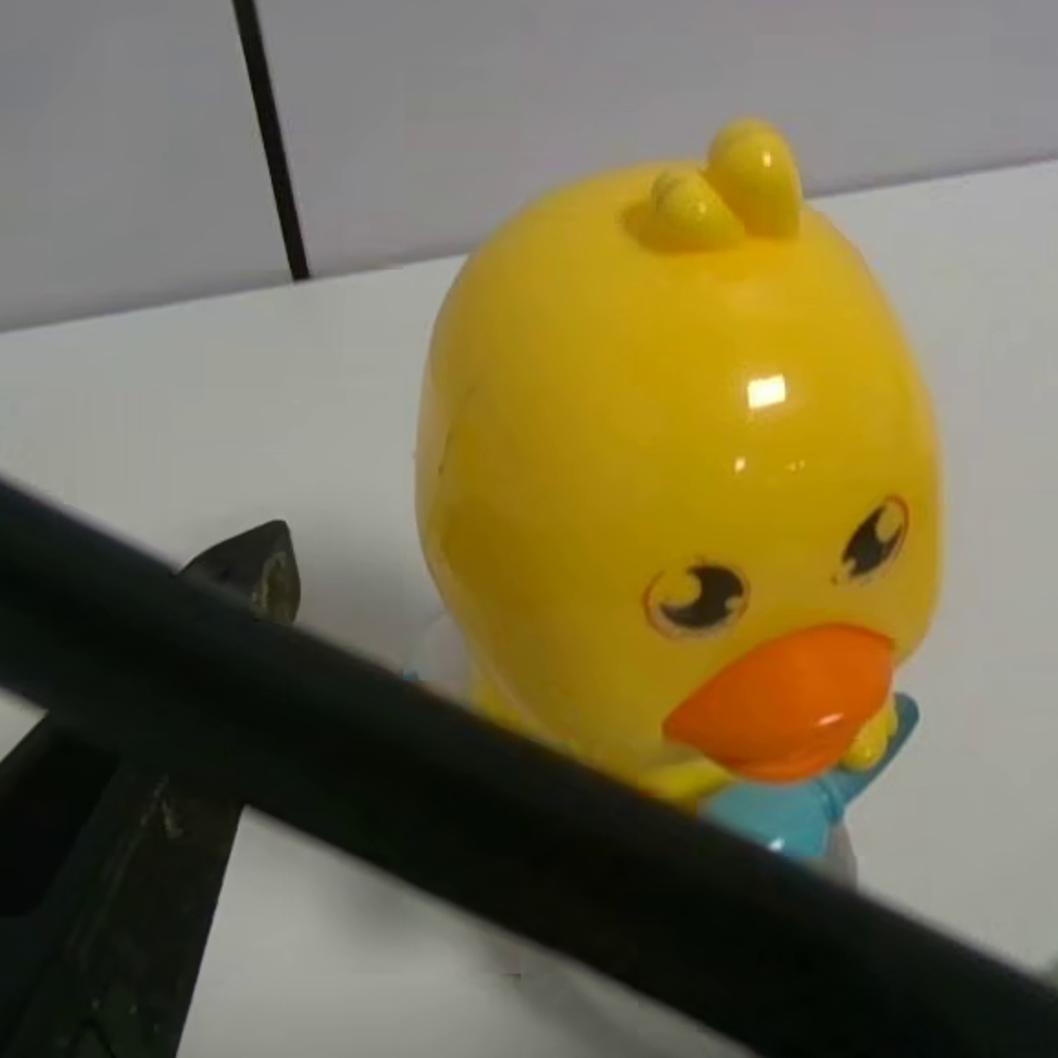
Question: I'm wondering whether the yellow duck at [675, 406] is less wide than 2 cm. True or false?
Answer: false

